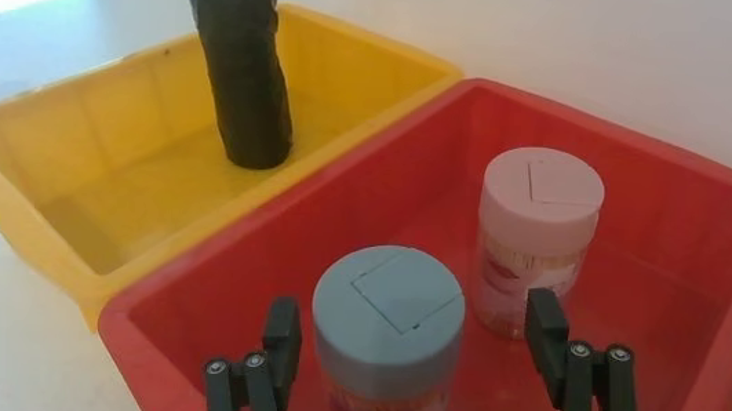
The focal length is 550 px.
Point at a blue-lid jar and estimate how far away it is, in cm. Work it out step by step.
Pixel: (388, 331)
Opposite edges: (314, 331), (462, 331)
Size in the image = 462 - 314 = 148 px
Physical size ≈ 4.5 cm
Depth = focal length · physical size / size in the image = 550 · 4.5 / 148 = 16.7 cm
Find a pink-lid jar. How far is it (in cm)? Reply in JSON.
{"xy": [539, 235], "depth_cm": 21.4}
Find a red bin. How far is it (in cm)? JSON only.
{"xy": [718, 202], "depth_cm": 25.4}
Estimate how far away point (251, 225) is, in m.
0.225
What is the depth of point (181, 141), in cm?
38.3
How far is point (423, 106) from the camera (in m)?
0.300
